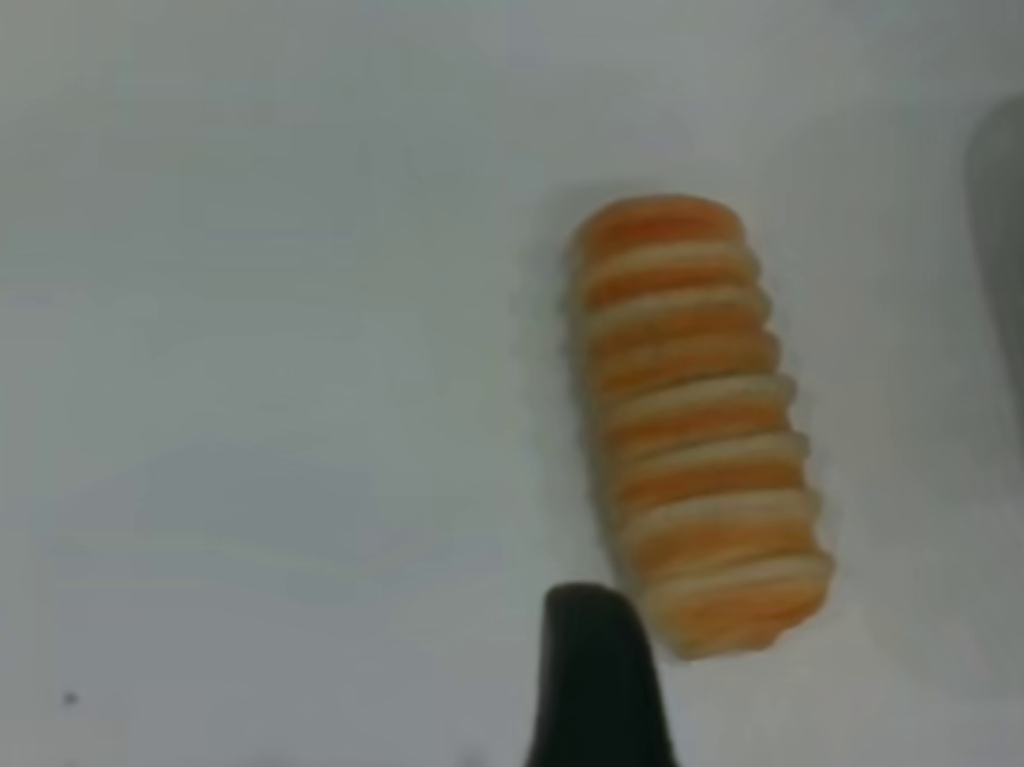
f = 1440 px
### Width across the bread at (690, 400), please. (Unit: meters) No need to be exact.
0.06 m

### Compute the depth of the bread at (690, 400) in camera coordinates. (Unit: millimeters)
445 mm

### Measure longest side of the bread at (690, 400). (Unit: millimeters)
147 mm

